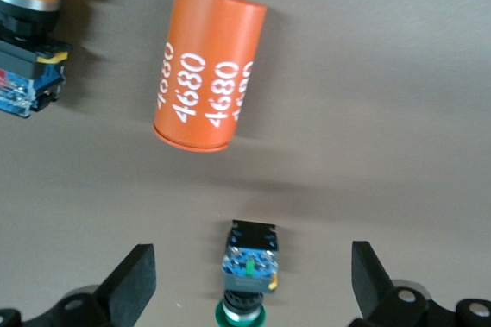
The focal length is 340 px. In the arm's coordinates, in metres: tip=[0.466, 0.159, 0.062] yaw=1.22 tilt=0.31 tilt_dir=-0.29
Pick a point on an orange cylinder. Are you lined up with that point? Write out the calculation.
Orange cylinder: pixel (208, 77)
Going straight down, the gripper lands at: (259, 173)
Error right in the picture ≈ -0.021 m
Error up in the picture ≈ 0.078 m
Picture right, in the arm's axes = (cos(yaw), sin(yaw)) = (cos(1.22), sin(1.22)) = (0.344, 0.939)
Picture up, in the arm's axes = (-sin(yaw), cos(yaw)) = (-0.939, 0.344)
Move = error right · picture right + error up · picture up = -0.021 · (0.344, 0.939) + 0.078 · (-0.939, 0.344) = (-0.080, 0.007) m
Target = tip + move = (0.466, 0.159) + (-0.080, 0.007) = (0.386, 0.166) m
Length of the move = √((-0.080)² + 0.007²) = 0.080 m
Lined up (within 0.02 m)? 0.080 ≥ 0.02, so no
